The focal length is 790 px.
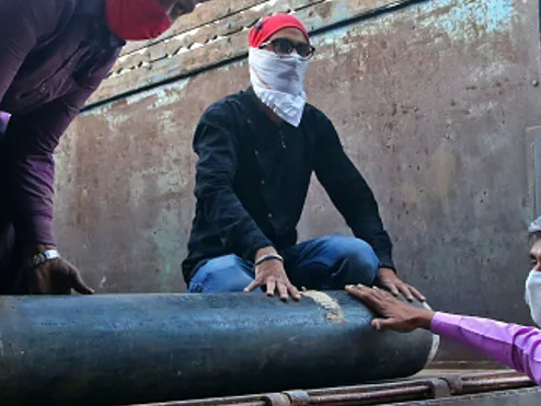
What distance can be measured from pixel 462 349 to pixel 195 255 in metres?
1.22

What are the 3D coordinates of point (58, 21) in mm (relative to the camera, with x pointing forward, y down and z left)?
(1680, -391, 456)

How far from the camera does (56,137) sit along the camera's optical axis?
7.14 ft

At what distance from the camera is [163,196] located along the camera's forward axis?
172 inches

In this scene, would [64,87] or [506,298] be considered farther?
[506,298]

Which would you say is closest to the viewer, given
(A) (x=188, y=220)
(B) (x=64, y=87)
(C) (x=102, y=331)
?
(C) (x=102, y=331)

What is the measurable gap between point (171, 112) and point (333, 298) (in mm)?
2518

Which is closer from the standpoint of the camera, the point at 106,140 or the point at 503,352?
the point at 503,352

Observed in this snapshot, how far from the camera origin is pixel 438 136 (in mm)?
3239

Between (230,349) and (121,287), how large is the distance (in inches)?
112

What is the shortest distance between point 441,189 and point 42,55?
6.28 feet

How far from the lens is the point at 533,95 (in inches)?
118

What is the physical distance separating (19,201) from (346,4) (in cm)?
202

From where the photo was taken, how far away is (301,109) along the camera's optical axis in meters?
2.80

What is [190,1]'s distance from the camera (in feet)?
5.87

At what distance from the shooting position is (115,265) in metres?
4.62

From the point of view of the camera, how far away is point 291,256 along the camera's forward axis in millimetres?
2681

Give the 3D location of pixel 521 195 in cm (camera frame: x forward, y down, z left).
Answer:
(299, -3, -94)

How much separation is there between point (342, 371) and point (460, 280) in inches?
49.4

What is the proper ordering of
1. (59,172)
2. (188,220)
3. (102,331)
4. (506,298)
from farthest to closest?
1. (59,172)
2. (188,220)
3. (506,298)
4. (102,331)

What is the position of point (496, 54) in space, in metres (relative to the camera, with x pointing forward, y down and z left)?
(3.11, -0.58, -0.88)

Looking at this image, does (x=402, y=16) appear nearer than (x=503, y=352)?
No

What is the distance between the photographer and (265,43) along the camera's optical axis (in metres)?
2.72
